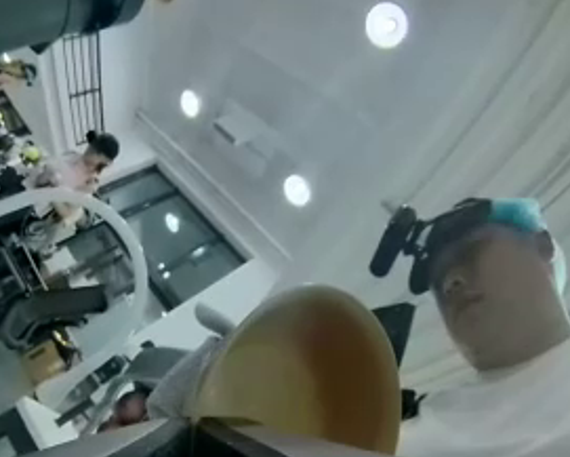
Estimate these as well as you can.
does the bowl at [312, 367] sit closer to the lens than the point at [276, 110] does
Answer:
Yes
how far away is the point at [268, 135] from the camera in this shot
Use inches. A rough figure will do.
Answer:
194 inches
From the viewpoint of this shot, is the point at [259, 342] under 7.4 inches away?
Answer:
Yes
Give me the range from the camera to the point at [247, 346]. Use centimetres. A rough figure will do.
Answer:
13 centimetres
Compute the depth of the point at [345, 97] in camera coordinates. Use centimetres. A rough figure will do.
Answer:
404 centimetres
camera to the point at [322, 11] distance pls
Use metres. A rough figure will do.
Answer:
3.73 metres
